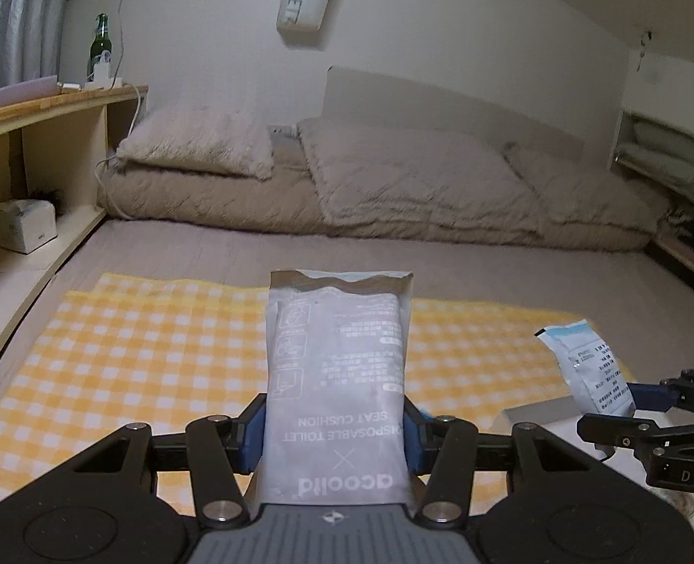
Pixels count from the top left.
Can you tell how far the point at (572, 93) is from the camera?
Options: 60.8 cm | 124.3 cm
124.3 cm

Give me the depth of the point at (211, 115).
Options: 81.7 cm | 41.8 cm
81.7 cm

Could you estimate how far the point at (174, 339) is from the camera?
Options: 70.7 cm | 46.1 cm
46.1 cm

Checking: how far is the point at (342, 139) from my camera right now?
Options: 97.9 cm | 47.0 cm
97.9 cm

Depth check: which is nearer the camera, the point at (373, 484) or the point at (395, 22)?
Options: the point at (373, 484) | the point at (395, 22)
the point at (373, 484)

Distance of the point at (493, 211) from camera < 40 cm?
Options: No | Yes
No

